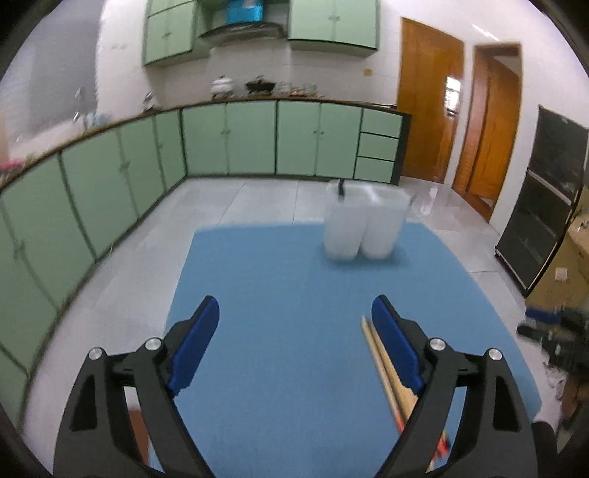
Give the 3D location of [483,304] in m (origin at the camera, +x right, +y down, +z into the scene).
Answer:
(0.373, 0.127, 0.322)

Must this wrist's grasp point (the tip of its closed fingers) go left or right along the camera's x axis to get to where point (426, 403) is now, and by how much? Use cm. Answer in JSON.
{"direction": "right", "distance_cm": 3.7}

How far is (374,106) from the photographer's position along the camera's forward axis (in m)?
1.632

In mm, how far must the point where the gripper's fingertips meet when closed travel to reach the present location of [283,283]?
240

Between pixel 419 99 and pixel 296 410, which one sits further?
pixel 419 99

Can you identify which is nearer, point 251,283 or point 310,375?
point 310,375

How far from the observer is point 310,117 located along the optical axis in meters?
1.747

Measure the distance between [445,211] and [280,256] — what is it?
6.758ft

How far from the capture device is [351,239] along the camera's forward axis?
0.396 meters

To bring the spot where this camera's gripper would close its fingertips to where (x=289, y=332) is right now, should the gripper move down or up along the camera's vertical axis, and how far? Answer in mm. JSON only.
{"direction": "down", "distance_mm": 90}

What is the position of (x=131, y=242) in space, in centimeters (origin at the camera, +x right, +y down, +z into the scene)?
(-109.8, 1.1, 122.6)

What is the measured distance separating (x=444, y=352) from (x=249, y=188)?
6.581ft

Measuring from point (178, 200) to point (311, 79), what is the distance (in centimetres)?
181.0

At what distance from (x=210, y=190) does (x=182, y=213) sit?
41.9 cm

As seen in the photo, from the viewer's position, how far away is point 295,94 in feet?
5.799

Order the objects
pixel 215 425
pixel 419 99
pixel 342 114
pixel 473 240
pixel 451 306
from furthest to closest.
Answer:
pixel 419 99
pixel 342 114
pixel 473 240
pixel 451 306
pixel 215 425

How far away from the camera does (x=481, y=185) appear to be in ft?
7.368

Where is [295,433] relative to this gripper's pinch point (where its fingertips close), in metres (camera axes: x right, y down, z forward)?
(-0.001, 0.175, 0.049)

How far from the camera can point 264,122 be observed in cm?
179.2

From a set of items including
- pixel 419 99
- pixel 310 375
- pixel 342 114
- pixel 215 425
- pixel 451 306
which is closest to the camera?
pixel 215 425

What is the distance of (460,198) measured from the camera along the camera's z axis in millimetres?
2161

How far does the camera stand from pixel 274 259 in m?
0.413

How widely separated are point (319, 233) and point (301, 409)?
0.351 meters

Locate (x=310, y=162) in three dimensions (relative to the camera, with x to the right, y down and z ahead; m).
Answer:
(0.131, -0.725, 2.001)

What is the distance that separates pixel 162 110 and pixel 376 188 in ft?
6.390

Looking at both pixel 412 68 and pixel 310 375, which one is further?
pixel 412 68

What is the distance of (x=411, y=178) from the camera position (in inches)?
97.20
